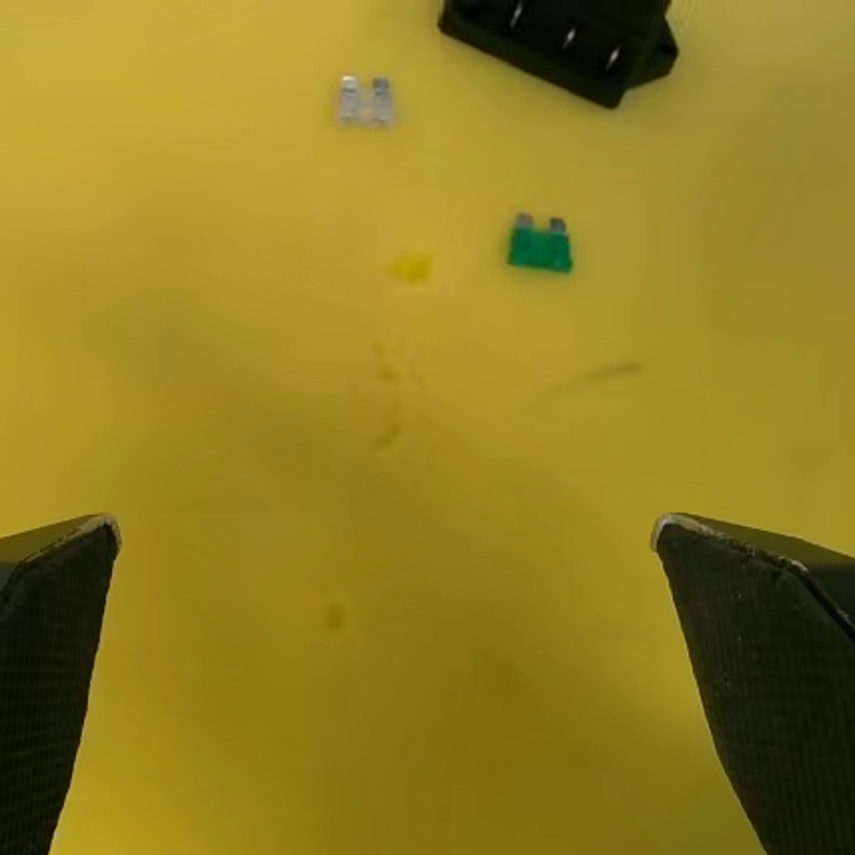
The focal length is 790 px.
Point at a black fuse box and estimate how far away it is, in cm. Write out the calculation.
Location: (599, 49)
Opposite edges: (487, 54), (677, 54)
Span in pixels = 677 - 487 = 190 px
True span ≈ 6.3 cm
Depth = focal length · true span / span in pixels = 790 · 6.3 / 190 = 26.2 cm
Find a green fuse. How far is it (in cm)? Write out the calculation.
Location: (533, 249)
Opposite edges: (510, 239), (570, 247)
Span in pixels = √((570 - 510)² + (247 - 239)²) = 61 px
True span ≈ 1.7 cm
Depth = focal length · true span / span in pixels = 790 · 1.7 / 61 = 22.0 cm
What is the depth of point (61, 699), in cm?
8.3
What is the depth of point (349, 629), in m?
0.152
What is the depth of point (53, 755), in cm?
7.9
